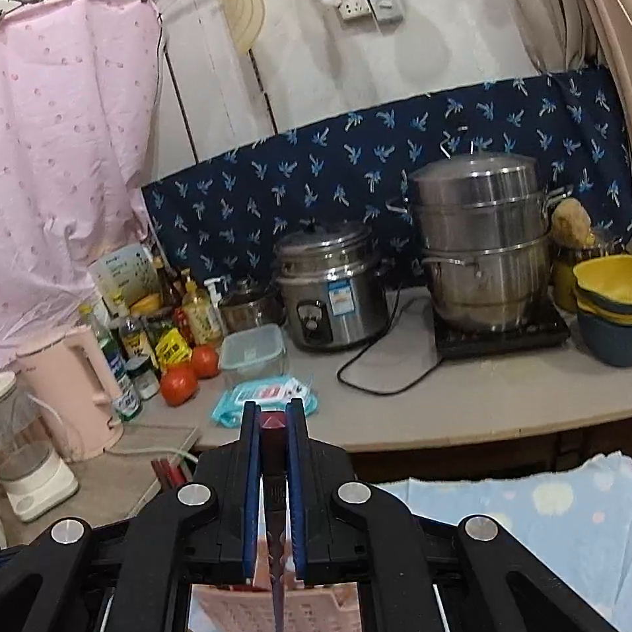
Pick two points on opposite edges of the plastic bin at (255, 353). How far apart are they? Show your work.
True size ≈ 14.7 cm
Opposite edges: (220, 364), (285, 346)
Size in the image = √((285 − 220)² + (364 − 346)²) = 67 px
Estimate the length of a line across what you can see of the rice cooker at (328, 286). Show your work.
True size ≈ 23.4 cm
Opposite edges: (283, 297), (384, 274)
Size in the image = √((384 − 283)² + (297 − 274)²) = 104 px
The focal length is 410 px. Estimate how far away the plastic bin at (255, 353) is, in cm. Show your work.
Distance from the camera = focal length × true size / size in the image = 410 × 14.7 / 67 = 90.0 cm
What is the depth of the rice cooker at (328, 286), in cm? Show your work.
Distance from the camera = focal length × true size / size in the image = 410 × 23.4 / 104 = 92.2 cm
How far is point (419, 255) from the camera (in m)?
1.087
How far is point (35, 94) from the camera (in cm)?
83.8
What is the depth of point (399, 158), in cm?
96.0
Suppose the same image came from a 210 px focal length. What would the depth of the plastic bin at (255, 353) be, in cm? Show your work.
Distance from the camera = focal length × true size / size in the image = 210 × 14.7 / 67 = 46.1 cm
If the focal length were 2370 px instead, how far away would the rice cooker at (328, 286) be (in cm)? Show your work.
Distance from the camera = focal length × true size / size in the image = 2370 × 23.4 / 104 = 533.2 cm
